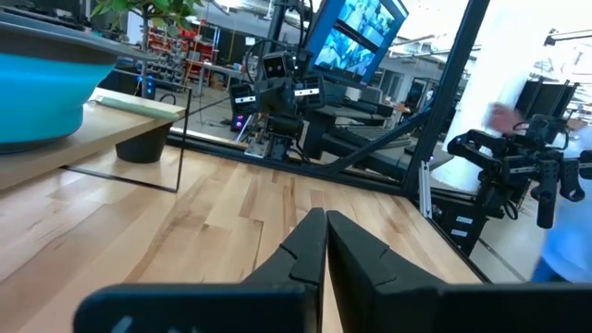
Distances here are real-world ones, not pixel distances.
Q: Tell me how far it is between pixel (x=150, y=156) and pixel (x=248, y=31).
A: 2.978 m
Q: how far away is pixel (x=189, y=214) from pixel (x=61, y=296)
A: 0.183 m
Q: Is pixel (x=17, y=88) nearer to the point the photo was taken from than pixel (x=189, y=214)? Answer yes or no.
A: Yes
